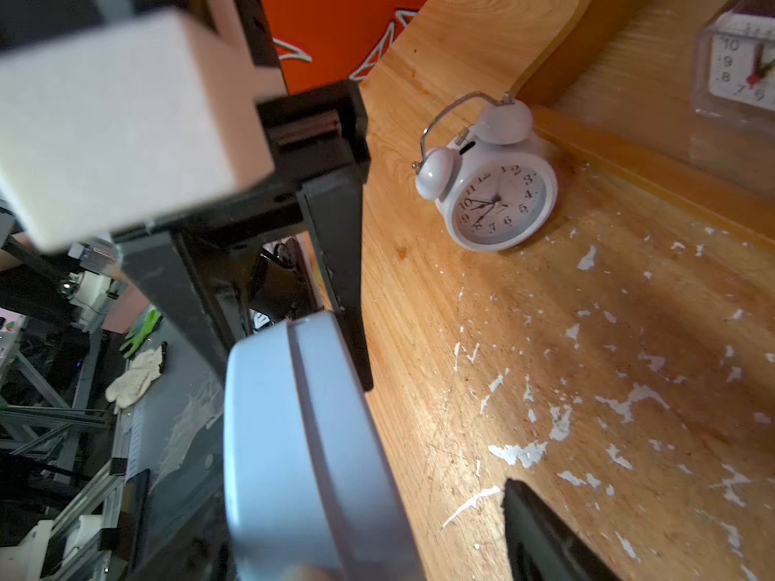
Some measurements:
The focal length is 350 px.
Q1. how far in front of the tool tip is the white round clock at pixel [489, 180], along the approach
(in centimeters)
A1. roughly 19.2 centimeters

Q2. Is the white round clock at pixel [489, 180] left or right of the robot hand?
A2. right

Q3. If I want the jaws centered on the white round clock at pixel [489, 180] vertically in the wrist view, how far up or down do I go? (in centimeters)
A3. up 5.1 centimeters

